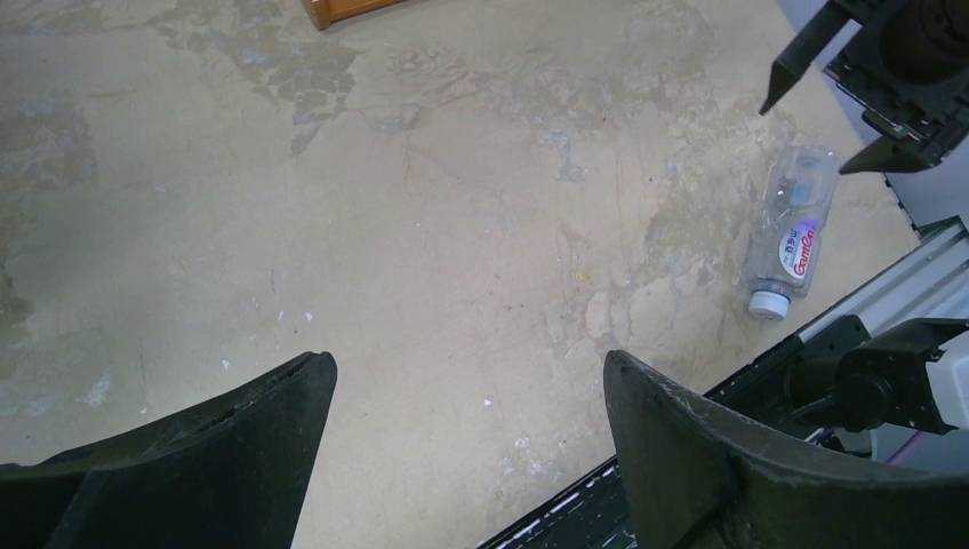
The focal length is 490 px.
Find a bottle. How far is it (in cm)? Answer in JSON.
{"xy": [785, 240], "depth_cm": 46.9}
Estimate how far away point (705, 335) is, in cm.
47.5
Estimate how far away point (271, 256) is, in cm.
40.4
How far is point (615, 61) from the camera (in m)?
0.510
